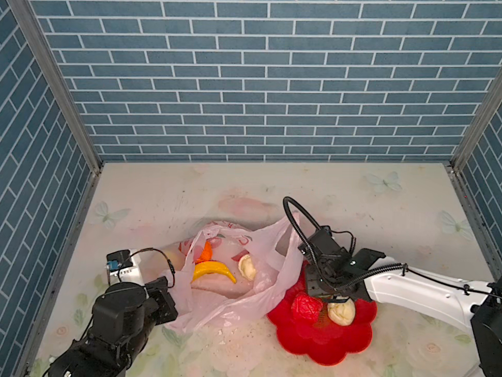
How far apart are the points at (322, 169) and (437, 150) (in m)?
0.385
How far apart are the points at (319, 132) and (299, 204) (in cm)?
44.8
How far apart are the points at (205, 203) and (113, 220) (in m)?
0.264
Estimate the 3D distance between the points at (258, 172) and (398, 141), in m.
0.459
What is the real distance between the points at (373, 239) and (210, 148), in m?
0.577
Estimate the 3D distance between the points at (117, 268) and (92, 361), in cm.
14.8
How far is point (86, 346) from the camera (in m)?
0.538
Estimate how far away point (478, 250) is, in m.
1.043
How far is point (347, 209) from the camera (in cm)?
111.8
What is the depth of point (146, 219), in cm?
109.0
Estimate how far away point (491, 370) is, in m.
0.480
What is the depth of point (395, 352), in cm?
86.2
